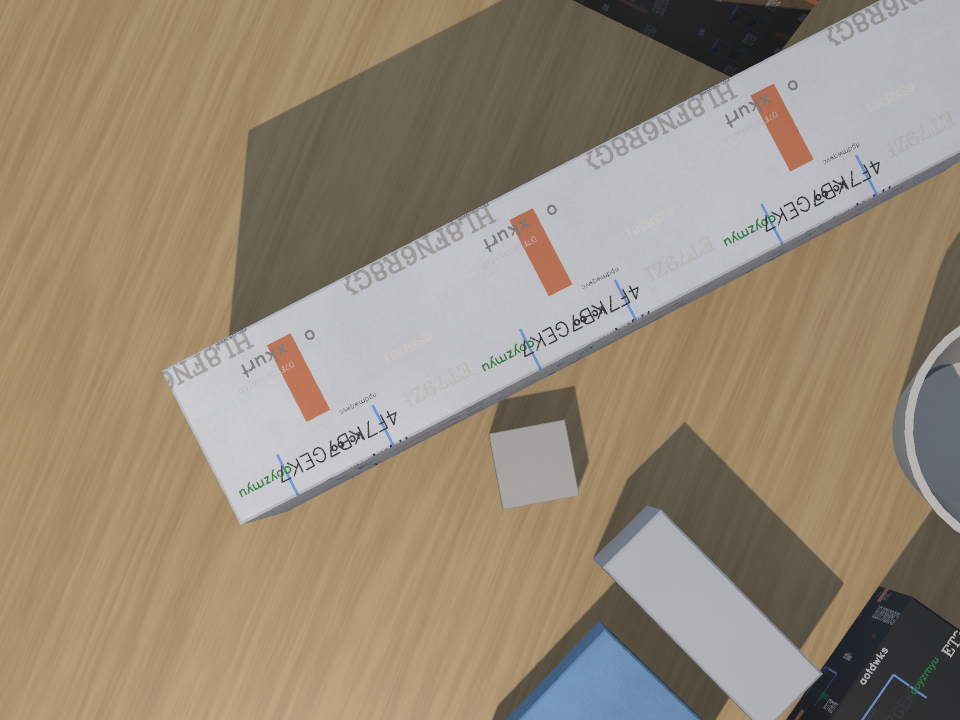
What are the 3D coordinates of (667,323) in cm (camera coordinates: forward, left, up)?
(92.3, -7.4, 1.4)

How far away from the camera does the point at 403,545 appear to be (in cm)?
91.9

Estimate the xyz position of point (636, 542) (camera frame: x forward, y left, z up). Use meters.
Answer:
(0.846, -0.057, -0.066)

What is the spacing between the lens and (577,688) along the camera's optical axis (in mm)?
874

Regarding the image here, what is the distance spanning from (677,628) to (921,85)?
0.222m

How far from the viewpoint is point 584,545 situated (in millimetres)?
919

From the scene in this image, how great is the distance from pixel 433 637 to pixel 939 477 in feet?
0.685

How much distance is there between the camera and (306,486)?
0.737m

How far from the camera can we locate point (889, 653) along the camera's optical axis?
0.845 meters

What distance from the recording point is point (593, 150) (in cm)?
74.2

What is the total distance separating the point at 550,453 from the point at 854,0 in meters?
0.220

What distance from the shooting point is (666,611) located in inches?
33.28

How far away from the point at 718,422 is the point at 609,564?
0.102 meters

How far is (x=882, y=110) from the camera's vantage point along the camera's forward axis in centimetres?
74.3

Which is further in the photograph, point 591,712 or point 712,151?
point 591,712

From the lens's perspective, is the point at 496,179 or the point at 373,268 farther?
the point at 496,179

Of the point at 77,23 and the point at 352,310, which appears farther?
the point at 77,23
